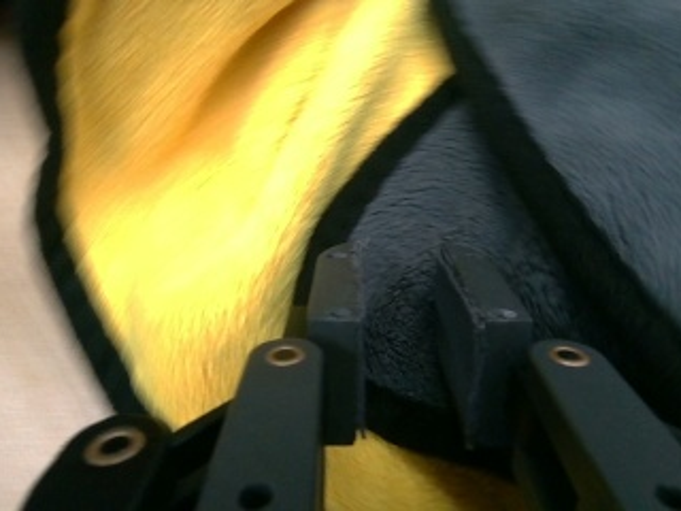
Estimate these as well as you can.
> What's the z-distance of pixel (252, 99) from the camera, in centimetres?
13.6 centimetres.
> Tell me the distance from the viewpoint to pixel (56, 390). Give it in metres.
0.119 metres.
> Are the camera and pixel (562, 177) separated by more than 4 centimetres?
Yes.
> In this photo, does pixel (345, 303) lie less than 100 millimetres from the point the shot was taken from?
Yes.
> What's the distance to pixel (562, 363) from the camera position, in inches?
2.6 inches.
